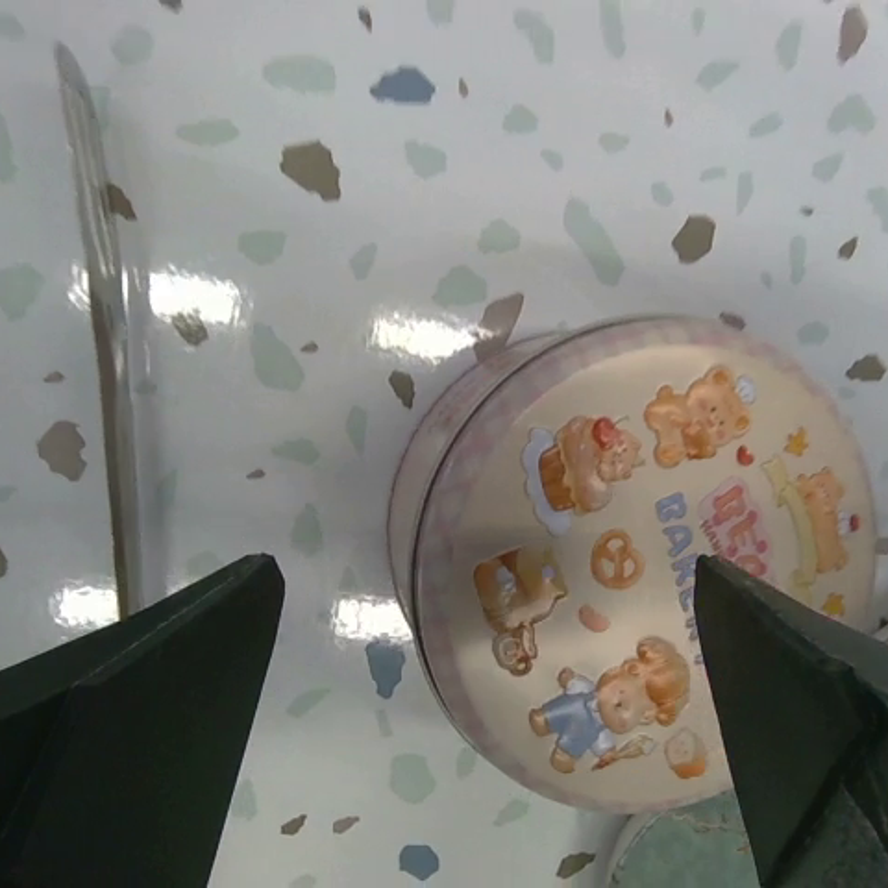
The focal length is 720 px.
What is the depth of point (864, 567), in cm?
20.5
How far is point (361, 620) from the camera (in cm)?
23.4
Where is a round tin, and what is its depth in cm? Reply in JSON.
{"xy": [661, 554], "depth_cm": 18.5}
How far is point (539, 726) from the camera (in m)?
0.180
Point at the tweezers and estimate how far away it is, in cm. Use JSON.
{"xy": [108, 369], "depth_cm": 20.4}
